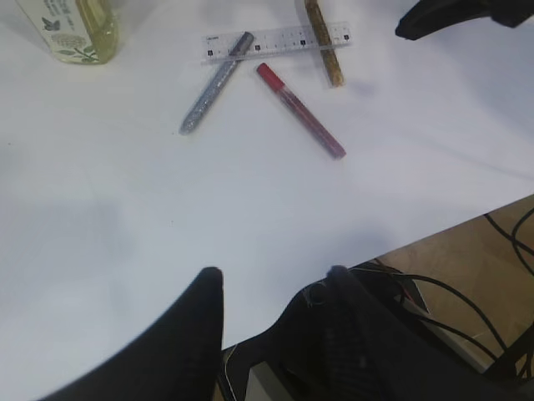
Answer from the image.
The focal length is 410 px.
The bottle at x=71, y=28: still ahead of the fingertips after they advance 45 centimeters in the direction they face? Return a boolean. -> False
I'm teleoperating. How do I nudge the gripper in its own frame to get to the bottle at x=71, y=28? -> Go 169 millimeters to the left, 71 millimeters up and 270 millimeters forward.
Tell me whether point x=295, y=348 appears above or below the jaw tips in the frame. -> Point x=295, y=348 appears below the jaw tips in the frame.
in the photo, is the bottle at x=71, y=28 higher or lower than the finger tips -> In the photo, the bottle at x=71, y=28 appears higher than the finger tips.
